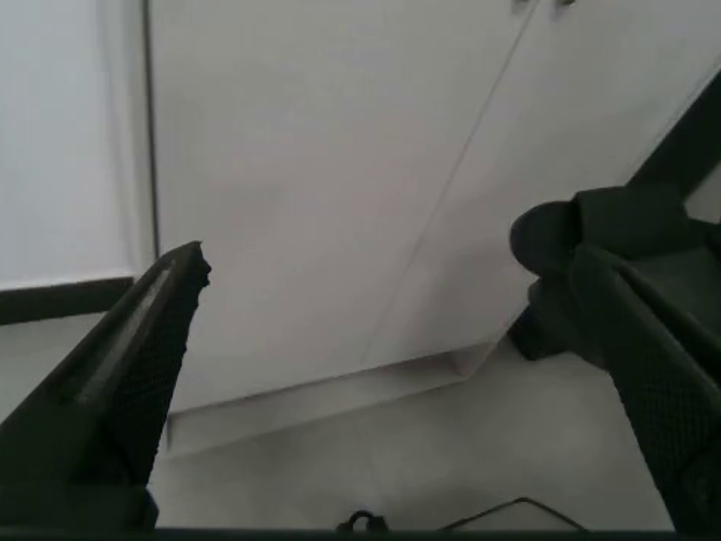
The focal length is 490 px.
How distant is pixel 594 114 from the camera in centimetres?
50.5

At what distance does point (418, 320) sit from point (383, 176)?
0.298 meters

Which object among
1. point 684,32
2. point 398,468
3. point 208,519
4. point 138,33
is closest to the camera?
point 138,33

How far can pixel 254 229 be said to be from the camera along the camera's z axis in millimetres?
414

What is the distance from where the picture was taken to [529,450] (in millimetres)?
871

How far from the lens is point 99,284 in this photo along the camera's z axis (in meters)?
0.742

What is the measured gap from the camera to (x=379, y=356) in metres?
0.731

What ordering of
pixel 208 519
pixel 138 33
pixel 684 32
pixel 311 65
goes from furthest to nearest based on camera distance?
pixel 208 519 → pixel 684 32 → pixel 311 65 → pixel 138 33

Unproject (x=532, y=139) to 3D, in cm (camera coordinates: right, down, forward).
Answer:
(17.2, -13.3, 49.1)

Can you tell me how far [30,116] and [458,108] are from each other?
478mm

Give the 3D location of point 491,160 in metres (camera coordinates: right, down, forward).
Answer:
(0.130, -0.110, 0.487)

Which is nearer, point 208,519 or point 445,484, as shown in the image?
point 208,519

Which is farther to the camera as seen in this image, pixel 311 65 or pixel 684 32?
pixel 684 32

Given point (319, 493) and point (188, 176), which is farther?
point (319, 493)

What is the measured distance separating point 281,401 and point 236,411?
0.073 metres

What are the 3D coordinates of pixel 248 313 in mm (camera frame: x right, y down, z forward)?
(-118, 44, 501)

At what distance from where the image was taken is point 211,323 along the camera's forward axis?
19.02 inches

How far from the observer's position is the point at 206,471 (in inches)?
27.08

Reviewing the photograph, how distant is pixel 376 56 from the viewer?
0.345m

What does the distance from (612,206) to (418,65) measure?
17.4cm

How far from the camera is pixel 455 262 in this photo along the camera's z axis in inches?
23.59

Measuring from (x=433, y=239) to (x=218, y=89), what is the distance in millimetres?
304

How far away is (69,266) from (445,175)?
57.4cm
